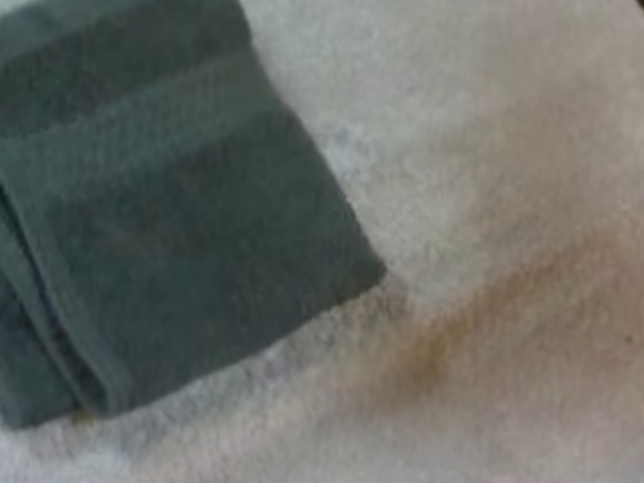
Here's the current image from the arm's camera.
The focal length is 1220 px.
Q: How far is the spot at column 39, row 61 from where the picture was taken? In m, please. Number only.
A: 0.419
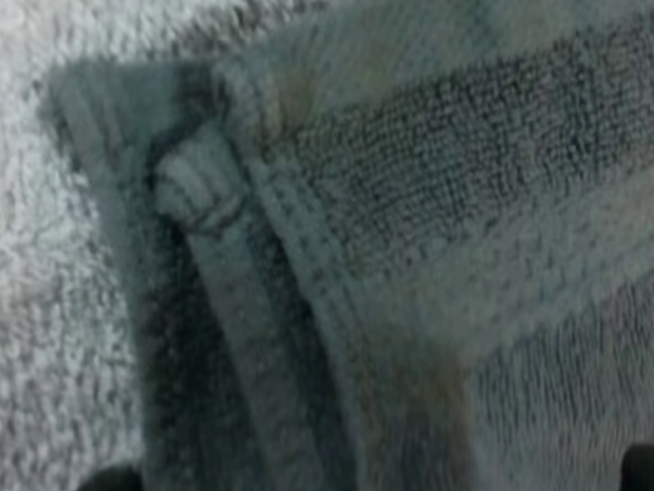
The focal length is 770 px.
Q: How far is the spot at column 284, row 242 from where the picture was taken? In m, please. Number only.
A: 0.109
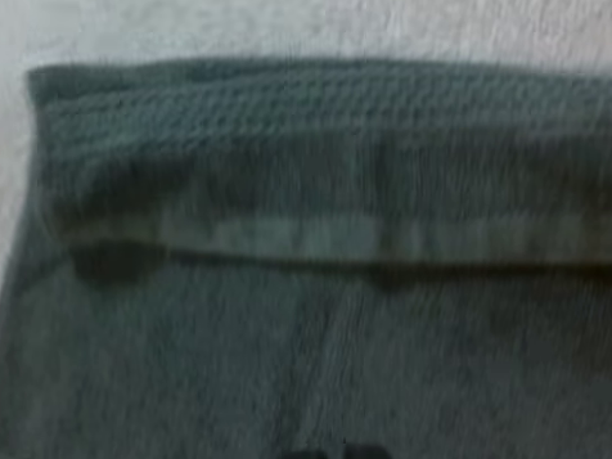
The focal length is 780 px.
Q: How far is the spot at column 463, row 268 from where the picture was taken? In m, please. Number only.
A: 0.286
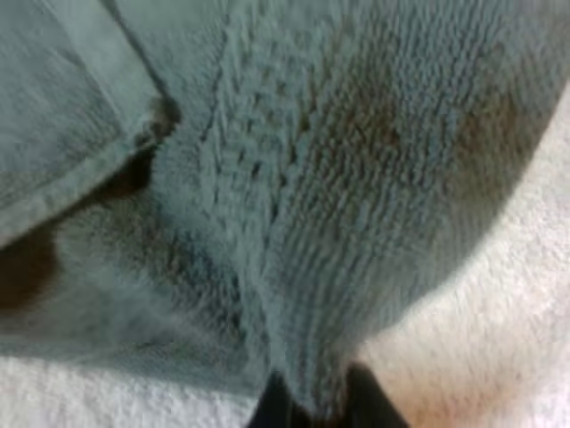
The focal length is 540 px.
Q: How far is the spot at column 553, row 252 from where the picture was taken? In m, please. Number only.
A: 0.163
